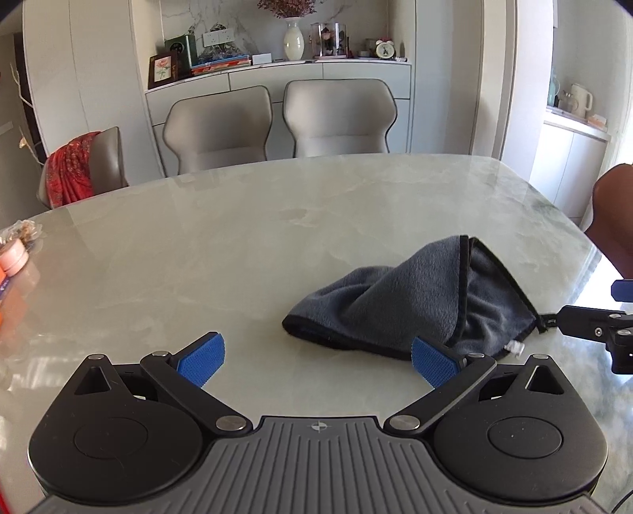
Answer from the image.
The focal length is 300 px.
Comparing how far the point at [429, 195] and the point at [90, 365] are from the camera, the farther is the point at [429, 195].
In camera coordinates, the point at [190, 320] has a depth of 12.4 in.
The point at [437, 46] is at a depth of 40.2 in.
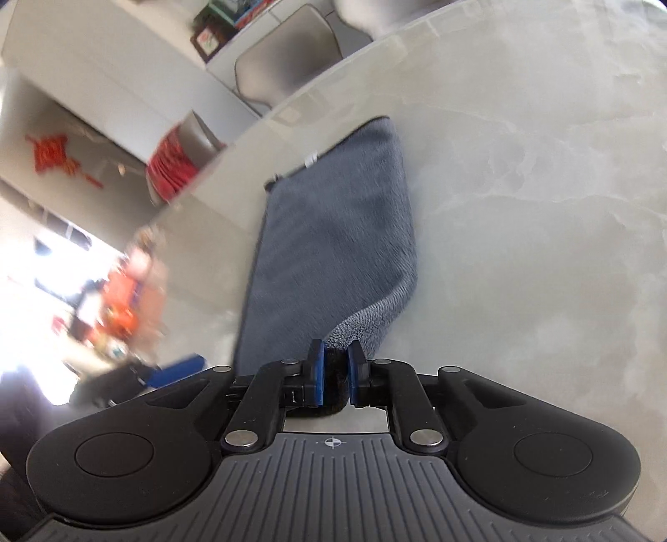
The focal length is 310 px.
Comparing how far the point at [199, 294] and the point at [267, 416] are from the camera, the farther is the point at [199, 294].
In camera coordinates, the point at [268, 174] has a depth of 18.0 in.
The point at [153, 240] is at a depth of 32.4 in.
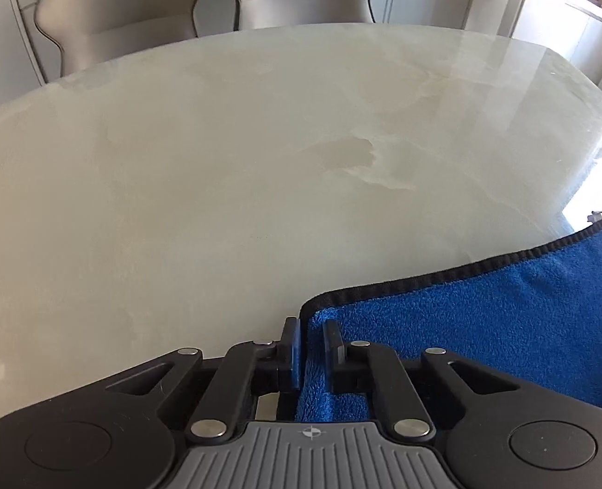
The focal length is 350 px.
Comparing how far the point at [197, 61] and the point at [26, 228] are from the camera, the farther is the point at [197, 61].
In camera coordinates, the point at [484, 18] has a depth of 39.8 in.
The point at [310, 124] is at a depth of 10.2 in.
